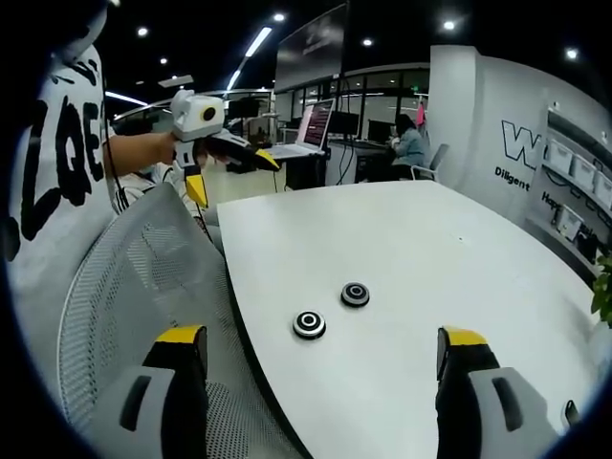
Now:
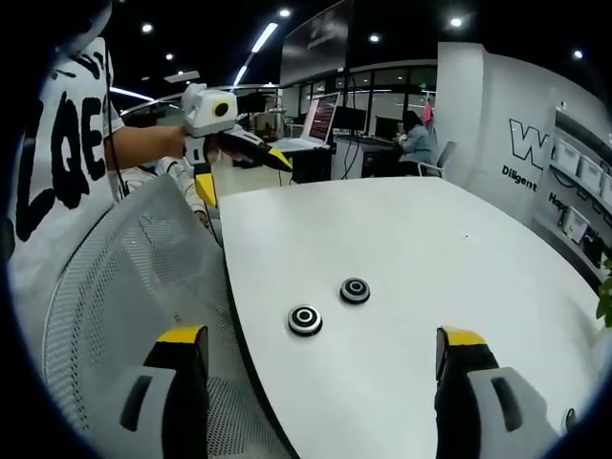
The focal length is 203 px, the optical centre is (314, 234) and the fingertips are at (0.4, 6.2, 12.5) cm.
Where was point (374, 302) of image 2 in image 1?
[373, 306]
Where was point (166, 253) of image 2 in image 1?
[167, 260]
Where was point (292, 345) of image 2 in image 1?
[297, 349]
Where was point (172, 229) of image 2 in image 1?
[172, 236]
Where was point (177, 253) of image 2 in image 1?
[178, 259]
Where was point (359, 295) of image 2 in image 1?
[359, 299]
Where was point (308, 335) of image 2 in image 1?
[312, 339]
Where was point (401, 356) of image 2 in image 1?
[401, 357]
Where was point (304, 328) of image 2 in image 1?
[308, 332]
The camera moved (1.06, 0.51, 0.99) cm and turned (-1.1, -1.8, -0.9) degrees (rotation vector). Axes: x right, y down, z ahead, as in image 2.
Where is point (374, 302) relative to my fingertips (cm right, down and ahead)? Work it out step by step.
In image 1: (373, 306)
Lens distortion: small
Corrected for the turn = (373, 306) rotated by (1.1, 1.8, 0.9) degrees = (378, 303)
Parallax in x = 378 − 374 = 4 px, too small to triangulate
Estimated depth ≈ 28.4 cm
Right of the camera ≈ 9.0 cm
Down from the camera ≈ 10.3 cm
Offset = (right, down, depth) − fingertips = (9.0, 10.3, 28.4) − (0.4, 6.2, 12.5) = (8.6, 4.1, 15.9) cm
Would closing now pinch that exact spot? no
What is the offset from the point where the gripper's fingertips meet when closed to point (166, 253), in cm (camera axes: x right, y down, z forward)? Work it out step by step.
In image 1: (167, 260)
Lens distortion: too large to triangulate
Estimated depth ≈ 20.6 cm
Right of the camera ≈ -18.8 cm
Down from the camera ≈ 2.5 cm
Offset = (right, down, depth) − fingertips = (-18.8, 2.5, 20.6) − (0.4, 6.2, 12.5) = (-19.2, -3.7, 8.1) cm
Would closing now pinch that exact spot? no
